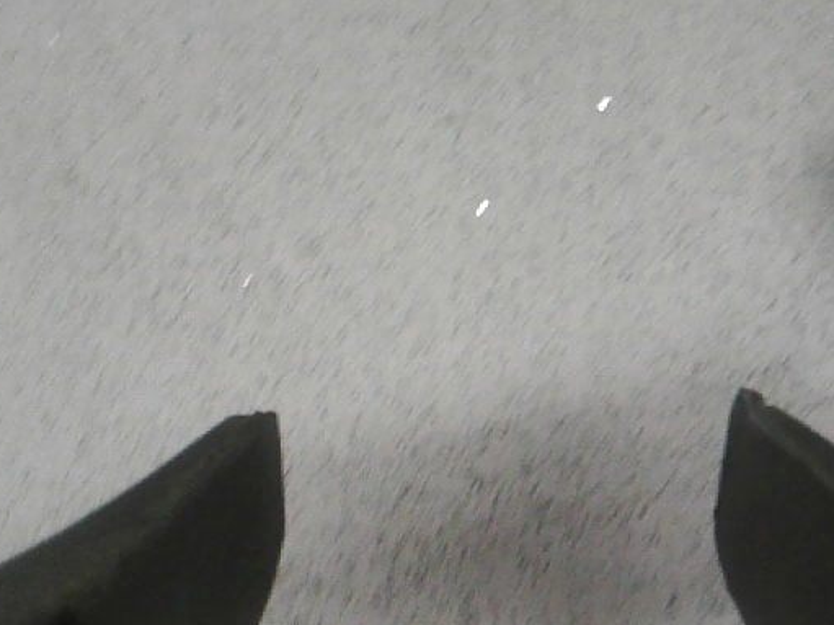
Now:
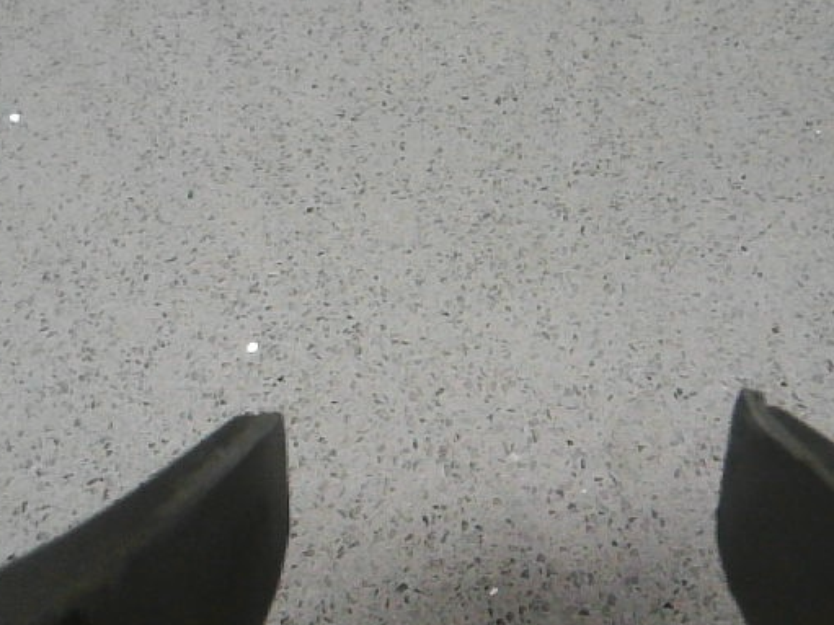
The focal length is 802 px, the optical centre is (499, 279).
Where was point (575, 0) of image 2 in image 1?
[468, 229]
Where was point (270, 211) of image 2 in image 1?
hidden
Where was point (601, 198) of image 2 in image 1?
[501, 466]
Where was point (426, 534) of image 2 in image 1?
out of view
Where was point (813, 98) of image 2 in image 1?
[693, 336]
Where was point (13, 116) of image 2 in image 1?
out of view
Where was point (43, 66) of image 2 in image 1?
out of view
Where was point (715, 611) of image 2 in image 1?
out of view
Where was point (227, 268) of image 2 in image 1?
hidden
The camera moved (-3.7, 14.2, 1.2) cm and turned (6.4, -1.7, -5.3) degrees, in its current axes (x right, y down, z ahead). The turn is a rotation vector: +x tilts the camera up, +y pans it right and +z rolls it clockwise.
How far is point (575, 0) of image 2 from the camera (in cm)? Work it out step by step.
Same point in image 1: (468, 229)
Lens distortion: small
With the camera's turn undone = (468, 229) rotated by (-6.4, 1.7, 5.3) degrees = (492, 317)
Disparity in y = 317 - 0 = 317 px
Pixels from centre = 317 - 279 = 38 px
Depth = (focal length × move down - pixels from centre × move ahead) / disparity = (802 × 14.2 - 38 × 1.2) / 317 = (11388.4 - 45.6) / 317 = 11342.8 / 317 = 35.8 cm
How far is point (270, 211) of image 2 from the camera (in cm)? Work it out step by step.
Same point in image 1: hidden, so can't triangulate
Depth ≈ 30.8 cm
